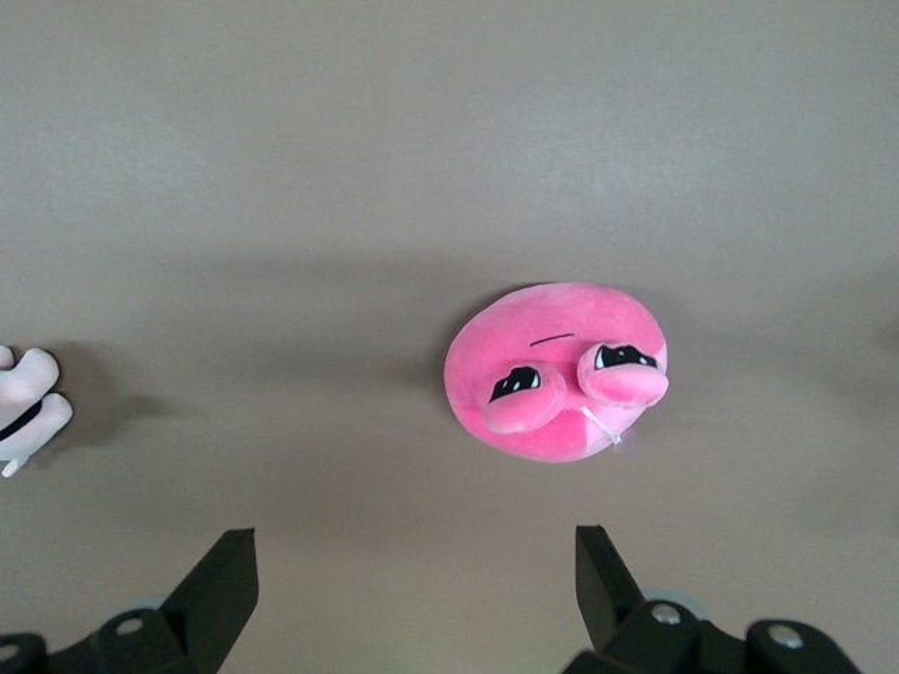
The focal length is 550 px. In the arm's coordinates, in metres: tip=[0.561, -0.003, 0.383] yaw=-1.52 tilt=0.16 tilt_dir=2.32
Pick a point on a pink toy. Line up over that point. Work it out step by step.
Pink toy: pixel (551, 372)
Spot straight below the gripper: (480, 331)
Error right in the image ~ 0.054 m
Error up in the image ~ -0.011 m
Image right, in the arm's axes = (cos(yaw), sin(yaw)) = (cos(-1.52), sin(-1.52)) = (0.051, -0.999)
Image up, in the arm's axes = (-sin(yaw), cos(yaw)) = (0.999, 0.051)
Move = error right * image right + error up * image up = 0.054 * (0.051, -0.999) + (-0.011) * (0.999, 0.051) = (-0.008, -0.055) m
New position = tip + move = (0.561, -0.003) + (-0.008, -0.055) = (0.553, -0.058) m
Length of the move = sqrt((-0.008)**2 + (-0.055)**2) = 0.056 m
Already lined up (within 0.02 m)? 0.056 >= 0.02, so no
